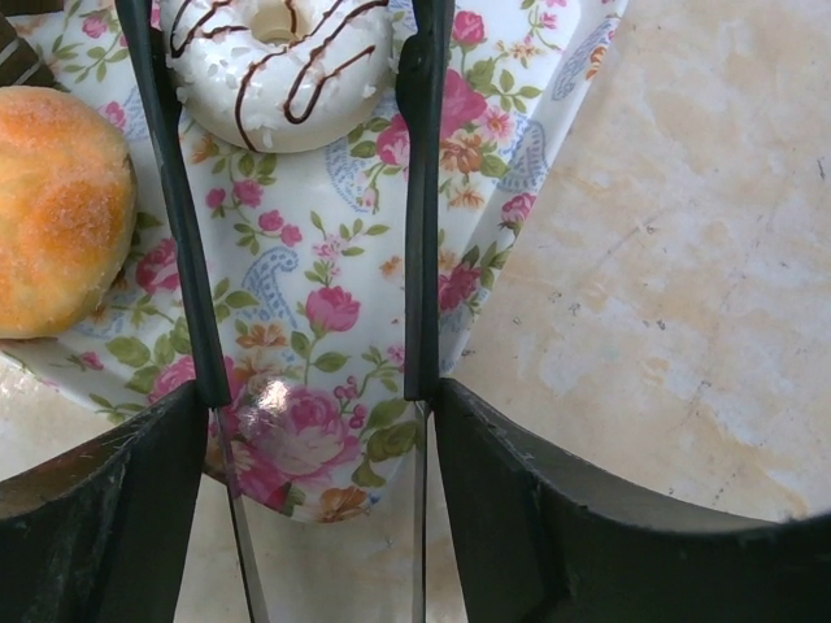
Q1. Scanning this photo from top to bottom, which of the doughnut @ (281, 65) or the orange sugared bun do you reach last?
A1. the orange sugared bun

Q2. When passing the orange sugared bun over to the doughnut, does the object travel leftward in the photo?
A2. no

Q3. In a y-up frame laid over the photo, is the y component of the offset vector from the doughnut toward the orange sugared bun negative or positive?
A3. negative

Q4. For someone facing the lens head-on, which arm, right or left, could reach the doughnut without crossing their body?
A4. right

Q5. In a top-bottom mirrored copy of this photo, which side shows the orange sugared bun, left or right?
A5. left

